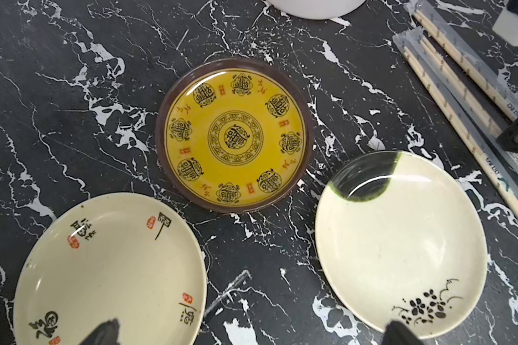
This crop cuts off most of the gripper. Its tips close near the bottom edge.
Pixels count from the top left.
How far to the side of the end effector does the cream plate @ (116, 263) lie? I need it in cm. Round it.
=> 12 cm to the left, approximately.
